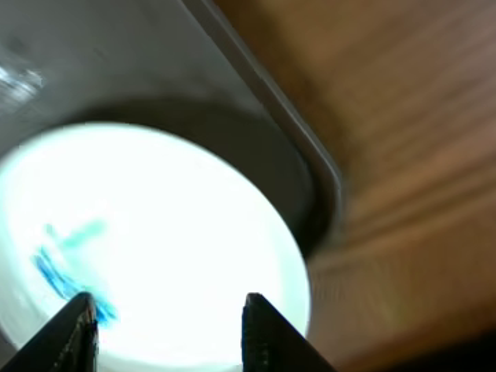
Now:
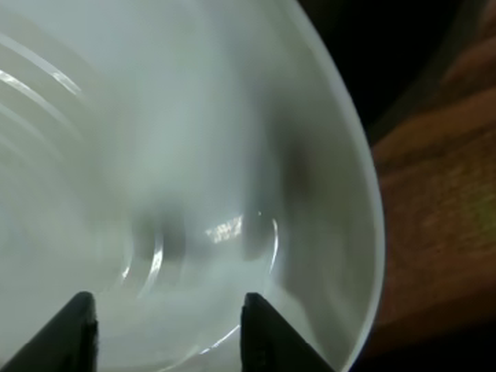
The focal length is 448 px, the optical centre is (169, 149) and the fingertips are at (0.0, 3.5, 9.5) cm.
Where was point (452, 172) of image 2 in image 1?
[352, 279]
